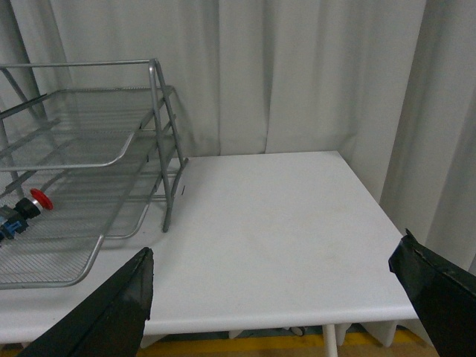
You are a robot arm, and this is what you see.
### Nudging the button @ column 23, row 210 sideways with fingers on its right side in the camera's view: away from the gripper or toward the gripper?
away from the gripper

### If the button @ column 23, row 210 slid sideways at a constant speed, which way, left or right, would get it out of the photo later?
right

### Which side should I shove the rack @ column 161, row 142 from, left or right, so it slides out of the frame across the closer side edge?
right

